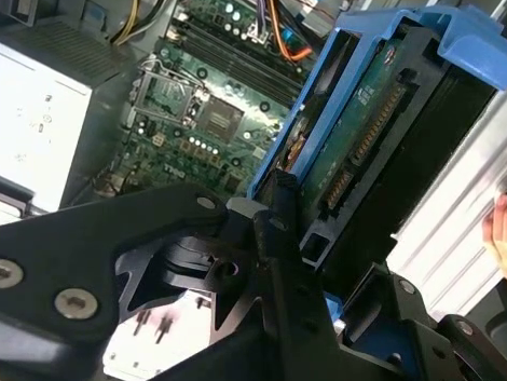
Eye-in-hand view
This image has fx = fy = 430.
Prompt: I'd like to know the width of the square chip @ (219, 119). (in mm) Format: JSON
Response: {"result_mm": 42}

